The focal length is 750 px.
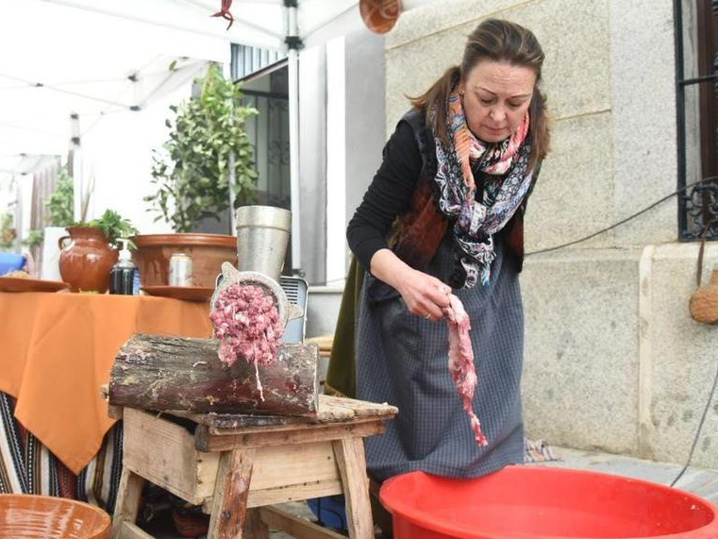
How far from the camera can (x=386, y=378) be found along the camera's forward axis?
2.18m

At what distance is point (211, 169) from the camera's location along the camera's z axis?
6.38 meters

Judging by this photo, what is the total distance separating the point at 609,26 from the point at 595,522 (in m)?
2.63

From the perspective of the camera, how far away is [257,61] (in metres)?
7.07

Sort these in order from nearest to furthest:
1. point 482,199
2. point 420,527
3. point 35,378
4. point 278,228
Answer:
1. point 420,527
2. point 482,199
3. point 35,378
4. point 278,228

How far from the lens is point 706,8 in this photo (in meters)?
3.75

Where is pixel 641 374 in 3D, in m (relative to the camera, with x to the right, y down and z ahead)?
(1.28, 0.48, 3.50)

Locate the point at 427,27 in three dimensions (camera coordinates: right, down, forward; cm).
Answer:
(41, -146, 456)

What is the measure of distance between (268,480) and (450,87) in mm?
1123

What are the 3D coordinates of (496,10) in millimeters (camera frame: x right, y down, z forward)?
(757, -1430, 4210)

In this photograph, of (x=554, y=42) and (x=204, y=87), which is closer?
(x=554, y=42)

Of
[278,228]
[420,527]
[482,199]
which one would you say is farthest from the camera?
[278,228]

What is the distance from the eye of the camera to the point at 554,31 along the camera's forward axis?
397cm

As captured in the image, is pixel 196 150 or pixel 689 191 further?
pixel 196 150

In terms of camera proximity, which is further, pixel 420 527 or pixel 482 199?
pixel 482 199

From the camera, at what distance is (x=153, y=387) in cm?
170

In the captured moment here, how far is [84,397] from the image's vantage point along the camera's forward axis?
2.57 m

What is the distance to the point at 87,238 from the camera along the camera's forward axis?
308cm

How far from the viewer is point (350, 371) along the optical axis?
250cm

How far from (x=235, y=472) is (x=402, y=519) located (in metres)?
0.39

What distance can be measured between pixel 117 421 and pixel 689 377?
2416 millimetres

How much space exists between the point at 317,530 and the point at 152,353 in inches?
28.8

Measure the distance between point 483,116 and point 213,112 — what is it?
4.73 meters
